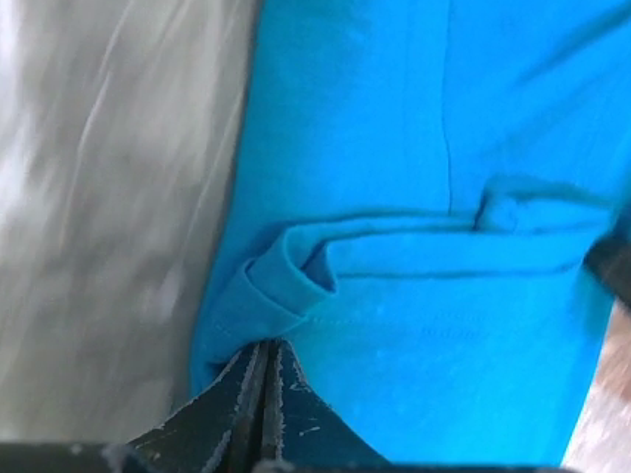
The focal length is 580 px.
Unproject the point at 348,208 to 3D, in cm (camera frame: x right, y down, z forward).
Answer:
(0.9, -0.7, 15.2)

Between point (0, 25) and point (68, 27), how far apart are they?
0.01m

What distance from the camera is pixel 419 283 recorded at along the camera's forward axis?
0.18 meters

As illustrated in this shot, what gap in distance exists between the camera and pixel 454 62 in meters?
0.16

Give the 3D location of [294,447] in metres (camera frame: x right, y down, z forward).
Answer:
(-0.003, 0.029, 0.078)

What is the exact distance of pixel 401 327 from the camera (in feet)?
0.59

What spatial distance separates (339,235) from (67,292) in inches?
2.71

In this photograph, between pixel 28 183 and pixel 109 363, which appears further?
pixel 109 363

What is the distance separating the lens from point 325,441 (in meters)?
0.08

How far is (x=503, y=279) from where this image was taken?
203mm

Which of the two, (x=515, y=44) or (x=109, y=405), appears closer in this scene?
(x=109, y=405)

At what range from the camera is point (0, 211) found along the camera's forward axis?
4.07 inches

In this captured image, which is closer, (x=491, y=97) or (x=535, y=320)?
(x=491, y=97)

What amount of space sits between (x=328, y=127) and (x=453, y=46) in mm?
47

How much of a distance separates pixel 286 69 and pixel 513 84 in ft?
0.27

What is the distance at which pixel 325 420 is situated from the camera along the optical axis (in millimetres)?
89

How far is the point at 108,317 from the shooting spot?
0.12 m
